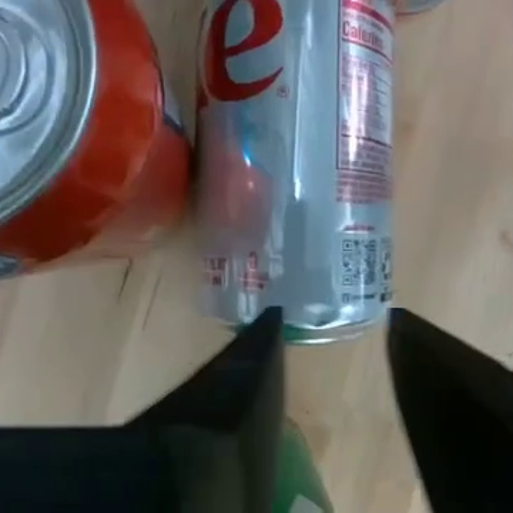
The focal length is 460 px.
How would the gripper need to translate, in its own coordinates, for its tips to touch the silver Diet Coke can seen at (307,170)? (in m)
0.010 to the left; 0.033 up; 0.030 forward
